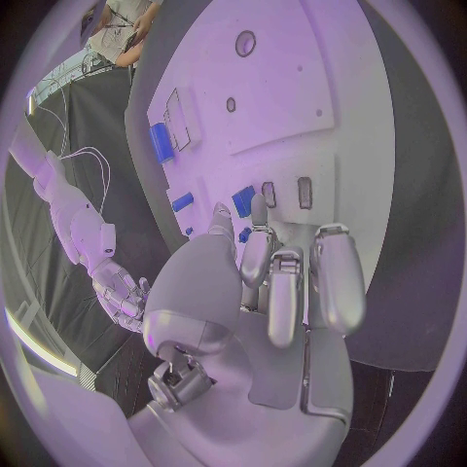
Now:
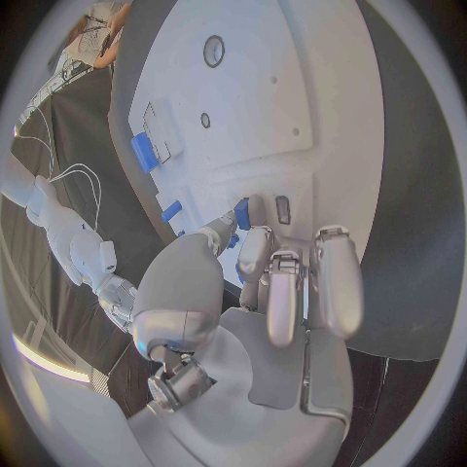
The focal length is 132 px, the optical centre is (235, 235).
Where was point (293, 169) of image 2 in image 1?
[315, 151]
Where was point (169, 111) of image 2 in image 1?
[193, 99]
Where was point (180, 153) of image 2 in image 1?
[199, 141]
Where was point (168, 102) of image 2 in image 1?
[193, 90]
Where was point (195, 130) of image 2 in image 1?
[218, 115]
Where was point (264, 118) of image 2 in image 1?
[289, 100]
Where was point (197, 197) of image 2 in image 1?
[211, 189]
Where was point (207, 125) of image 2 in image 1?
[232, 110]
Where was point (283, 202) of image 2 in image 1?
[305, 184]
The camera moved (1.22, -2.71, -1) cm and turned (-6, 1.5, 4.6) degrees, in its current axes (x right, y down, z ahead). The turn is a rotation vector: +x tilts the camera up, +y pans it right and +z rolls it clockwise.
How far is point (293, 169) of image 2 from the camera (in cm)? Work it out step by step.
In image 1: (315, 151)
Lens distortion: too large to triangulate
Estimated depth ≈ 9.3 cm
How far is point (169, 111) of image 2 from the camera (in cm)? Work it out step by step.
In image 1: (193, 99)
Lens distortion: too large to triangulate
Estimated depth ≈ 12.7 cm
